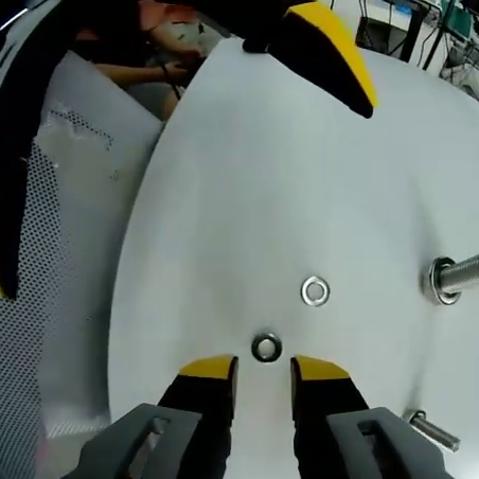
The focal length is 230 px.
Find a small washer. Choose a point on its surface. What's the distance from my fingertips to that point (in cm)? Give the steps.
Where the fingertips would meet: pixel (261, 362), depth ≈ 12.5 cm
Small washer: pixel (314, 281), depth ≈ 14.1 cm
Ahead = object depth - fingertip depth = 14.1 - 12.5 = 1.6 cm
Right of the fingertips ≈ 3.4 cm
Down from the fingertips ≈ -4.8 cm
Straight-line distance = √(ahead² + right² + down²) = √(1.6² + 3.4² + (-4.8)²) = 6.1 cm
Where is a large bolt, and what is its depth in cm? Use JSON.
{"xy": [445, 278], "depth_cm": 11.2}
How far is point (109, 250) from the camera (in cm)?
16.0
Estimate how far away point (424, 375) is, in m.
0.115
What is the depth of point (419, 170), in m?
0.159
